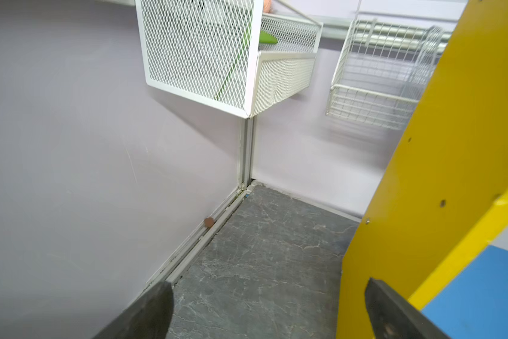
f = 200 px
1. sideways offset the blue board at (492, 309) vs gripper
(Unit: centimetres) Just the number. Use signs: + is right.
25.6
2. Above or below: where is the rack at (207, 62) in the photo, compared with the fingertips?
above
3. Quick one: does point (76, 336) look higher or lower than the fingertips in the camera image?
lower
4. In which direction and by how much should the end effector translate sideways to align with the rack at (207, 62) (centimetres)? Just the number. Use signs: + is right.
-5.8
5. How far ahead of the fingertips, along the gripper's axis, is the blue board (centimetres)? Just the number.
7.8
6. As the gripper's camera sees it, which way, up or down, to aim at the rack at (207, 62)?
up
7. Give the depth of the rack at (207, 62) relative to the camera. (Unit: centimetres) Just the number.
20.2
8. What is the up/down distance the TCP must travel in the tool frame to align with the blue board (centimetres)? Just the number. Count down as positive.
13.9
